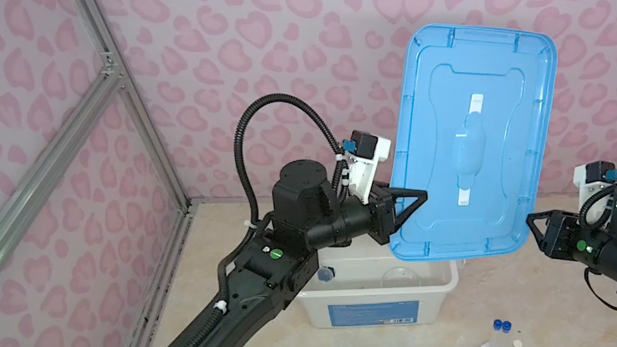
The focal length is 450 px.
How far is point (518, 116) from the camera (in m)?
0.67
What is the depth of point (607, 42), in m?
0.94
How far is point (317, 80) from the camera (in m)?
1.00
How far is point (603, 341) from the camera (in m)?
0.96
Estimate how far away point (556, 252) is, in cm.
65.0
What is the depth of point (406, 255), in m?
0.70
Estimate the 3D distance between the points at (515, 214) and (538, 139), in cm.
12.1
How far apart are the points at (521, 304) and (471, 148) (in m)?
0.49
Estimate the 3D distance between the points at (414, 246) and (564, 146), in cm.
66.1
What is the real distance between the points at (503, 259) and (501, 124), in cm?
50.0
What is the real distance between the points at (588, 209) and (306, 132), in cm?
71.2
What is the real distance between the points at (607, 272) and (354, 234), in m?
0.34
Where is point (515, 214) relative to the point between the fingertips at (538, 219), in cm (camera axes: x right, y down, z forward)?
-4.0, -0.8, -0.8
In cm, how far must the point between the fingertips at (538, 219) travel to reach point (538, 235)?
5.6
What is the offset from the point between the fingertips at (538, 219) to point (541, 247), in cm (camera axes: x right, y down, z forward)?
-2.1, 4.5, -6.7
